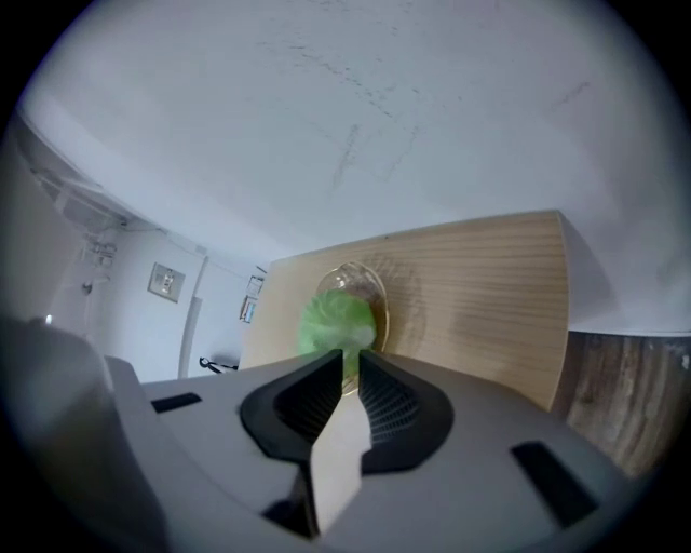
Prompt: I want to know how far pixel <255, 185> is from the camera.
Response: 184 mm

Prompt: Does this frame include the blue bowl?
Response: nope

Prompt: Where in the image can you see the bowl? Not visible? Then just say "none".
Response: <365, 278>

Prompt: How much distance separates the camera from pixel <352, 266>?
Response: 233 mm

